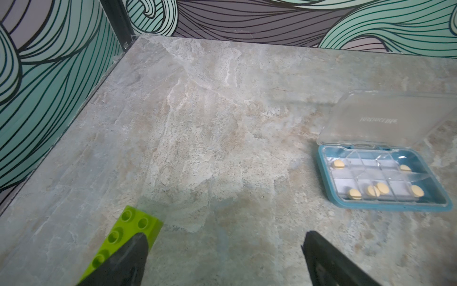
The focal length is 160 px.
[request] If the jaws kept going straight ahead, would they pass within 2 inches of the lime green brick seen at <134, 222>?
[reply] No.
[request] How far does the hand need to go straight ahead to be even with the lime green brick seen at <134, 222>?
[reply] 1.4 inches.
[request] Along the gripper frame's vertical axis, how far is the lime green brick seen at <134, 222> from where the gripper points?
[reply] 1.3 inches down.
